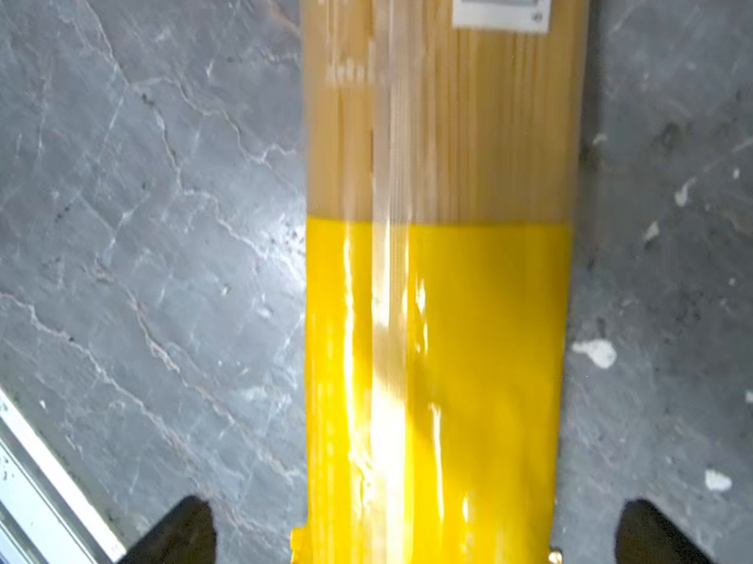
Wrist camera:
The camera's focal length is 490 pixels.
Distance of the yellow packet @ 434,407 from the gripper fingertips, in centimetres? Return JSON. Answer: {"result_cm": 4.7}
